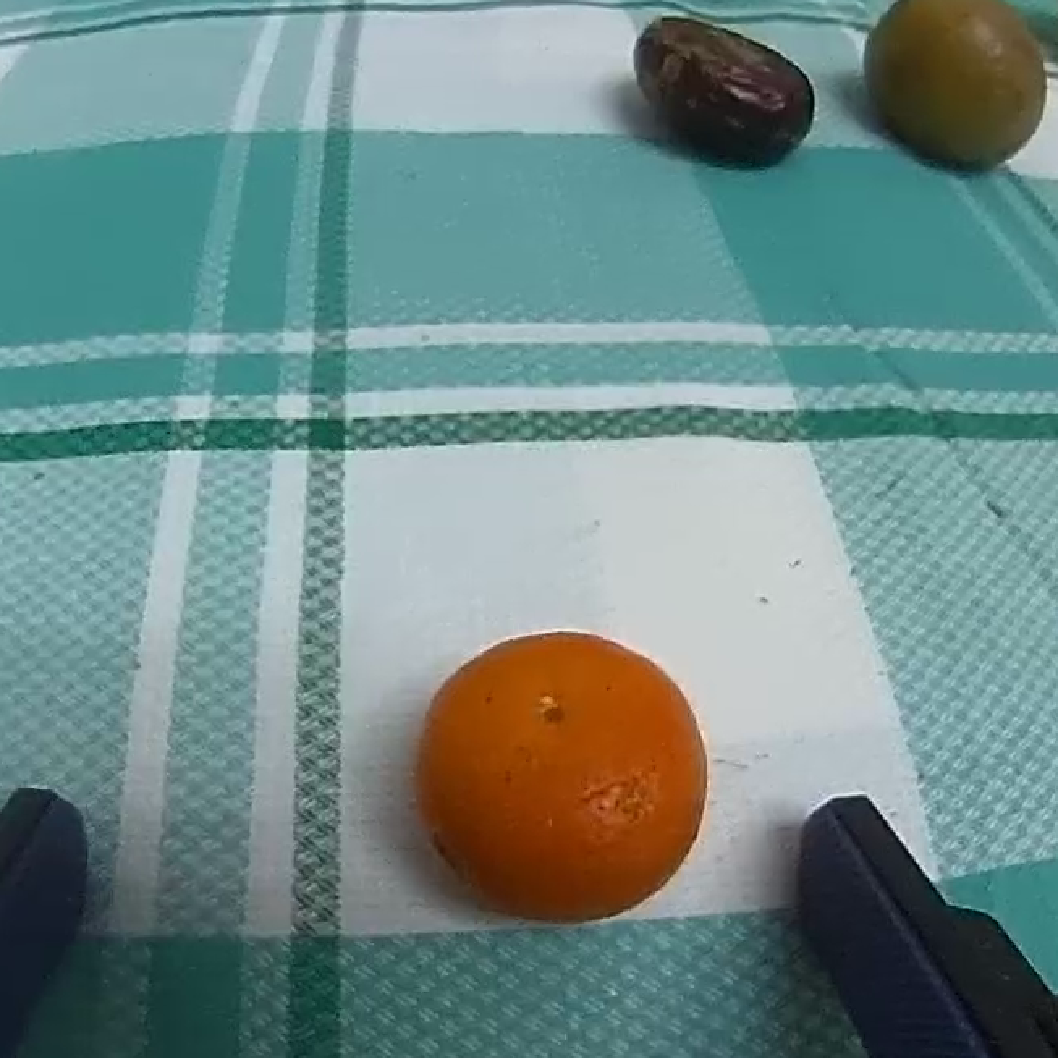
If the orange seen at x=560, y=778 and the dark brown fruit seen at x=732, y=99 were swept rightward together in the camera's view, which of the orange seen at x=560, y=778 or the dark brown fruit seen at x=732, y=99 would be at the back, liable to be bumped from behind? the orange
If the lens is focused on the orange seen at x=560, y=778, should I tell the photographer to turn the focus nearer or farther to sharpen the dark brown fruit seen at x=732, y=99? farther
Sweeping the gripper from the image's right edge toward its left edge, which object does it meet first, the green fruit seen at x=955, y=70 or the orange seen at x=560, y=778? the green fruit
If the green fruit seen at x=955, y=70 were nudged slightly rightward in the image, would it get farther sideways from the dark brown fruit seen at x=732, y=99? yes
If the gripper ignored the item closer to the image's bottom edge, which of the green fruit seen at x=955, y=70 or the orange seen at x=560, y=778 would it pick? the green fruit
